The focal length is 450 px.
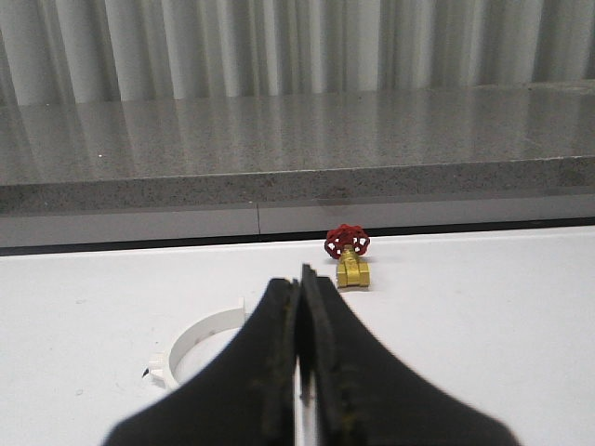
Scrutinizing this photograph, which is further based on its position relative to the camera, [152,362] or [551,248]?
[551,248]

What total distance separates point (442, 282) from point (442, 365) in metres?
0.126

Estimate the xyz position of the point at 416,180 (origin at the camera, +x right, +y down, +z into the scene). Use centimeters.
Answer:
(14.5, -2.6, 55.6)

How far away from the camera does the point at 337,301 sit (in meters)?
0.105

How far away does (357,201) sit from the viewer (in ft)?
1.871

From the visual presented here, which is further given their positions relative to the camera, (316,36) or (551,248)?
(316,36)

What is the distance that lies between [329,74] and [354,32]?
0.348ft

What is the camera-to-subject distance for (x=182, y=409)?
0.208ft

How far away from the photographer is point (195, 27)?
1.046m

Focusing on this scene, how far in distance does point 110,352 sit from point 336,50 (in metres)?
0.842

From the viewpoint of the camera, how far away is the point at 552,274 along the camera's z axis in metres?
0.485

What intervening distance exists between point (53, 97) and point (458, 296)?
1.056 metres

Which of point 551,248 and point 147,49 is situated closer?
point 551,248

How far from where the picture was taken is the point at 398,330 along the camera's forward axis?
417 mm

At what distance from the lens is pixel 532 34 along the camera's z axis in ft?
3.391

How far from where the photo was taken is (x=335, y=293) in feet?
0.361

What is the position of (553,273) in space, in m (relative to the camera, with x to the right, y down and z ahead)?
(0.270, 0.075, 0.487)

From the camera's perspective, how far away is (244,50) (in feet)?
3.491

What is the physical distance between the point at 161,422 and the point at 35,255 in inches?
24.66

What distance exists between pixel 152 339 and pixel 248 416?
1.302 feet

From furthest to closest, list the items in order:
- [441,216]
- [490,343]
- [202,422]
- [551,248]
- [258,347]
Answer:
[441,216] → [551,248] → [490,343] → [258,347] → [202,422]

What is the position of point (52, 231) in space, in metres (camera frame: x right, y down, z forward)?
(-0.318, 0.038, 0.594)

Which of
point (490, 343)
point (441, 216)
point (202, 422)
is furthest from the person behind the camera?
point (441, 216)
